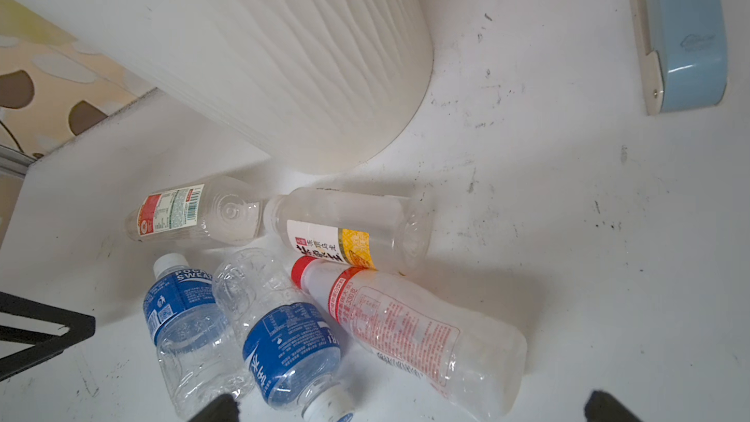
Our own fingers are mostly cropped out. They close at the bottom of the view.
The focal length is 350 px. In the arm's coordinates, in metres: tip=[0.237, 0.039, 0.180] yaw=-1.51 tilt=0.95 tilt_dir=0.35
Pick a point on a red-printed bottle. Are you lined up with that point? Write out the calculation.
Red-printed bottle: pixel (440, 341)
Spot straight below the gripper: (486, 397)
Error right in the image ≈ -0.023 m
Error up in the image ≈ 0.027 m
Image right, in the arm's axes = (cos(yaw), sin(yaw)) = (cos(-1.51), sin(-1.51)) = (0.061, -0.998)
Image up, in the arm's axes = (-sin(yaw), cos(yaw)) = (0.998, 0.061)
Move = error right × image right + error up × image up = -0.023 × (0.061, -0.998) + 0.027 × (0.998, 0.061) = (0.026, 0.025) m
New position = tip + move = (0.237, 0.039) + (0.026, 0.025) = (0.263, 0.064) m
Distance to move = √(0.026² + 0.025²) = 0.036 m
Lined up (within 0.02 m)? 0.036 ≥ 0.02, so no
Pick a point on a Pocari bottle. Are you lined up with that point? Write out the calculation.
Pocari bottle: pixel (292, 352)
Spot straight below the gripper: (486, 397)
Error right in the image ≈ -0.136 m
Error up in the image ≈ 0.026 m
Image right, in the arm's axes = (cos(yaw), sin(yaw)) = (cos(-1.51), sin(-1.51)) = (0.061, -0.998)
Image up, in the arm's axes = (-sin(yaw), cos(yaw)) = (0.998, 0.061)
Move = error right × image right + error up × image up = -0.136 × (0.061, -0.998) + 0.026 × (0.998, 0.061) = (0.018, 0.137) m
New position = tip + move = (0.237, 0.039) + (0.018, 0.137) = (0.255, 0.176) m
Distance to move = √(0.018² + 0.137²) = 0.138 m
Lined up (within 0.02 m)? 0.138 ≥ 0.02, so no
